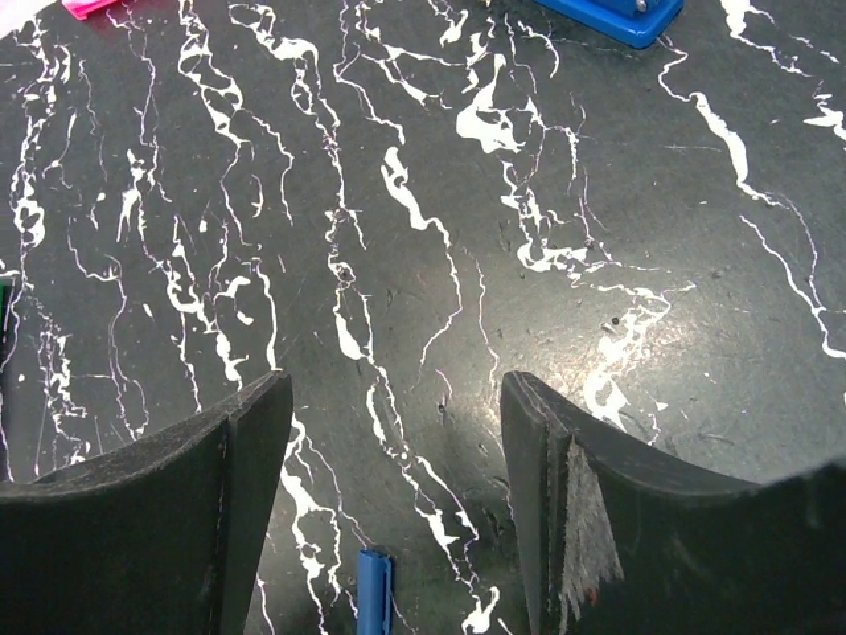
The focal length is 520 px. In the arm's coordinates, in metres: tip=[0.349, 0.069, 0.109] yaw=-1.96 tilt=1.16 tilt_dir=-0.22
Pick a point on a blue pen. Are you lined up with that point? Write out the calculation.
Blue pen: pixel (374, 565)
Where the gripper would land if lowered vertically: (473, 407)
Offset right in the image ≈ -0.043 m
Offset up in the image ≈ -0.067 m
Image right, in the arm's axes = (cos(yaw), sin(yaw)) = (cos(-1.96), sin(-1.96)) = (-0.379, -0.925)
Image up, in the arm's axes = (-sin(yaw), cos(yaw)) = (0.925, -0.379)
Move = offset right · image right + offset up · image up = -0.043 · (-0.379, -0.925) + (-0.067) · (0.925, -0.379) = (-0.046, 0.065) m
New position = tip + move = (0.349, 0.069) + (-0.046, 0.065) = (0.303, 0.134) m
Length of the move = √((-0.046)² + 0.065²) = 0.080 m
Lined up (within 0.02 m)? 0.080 ≥ 0.02, so no
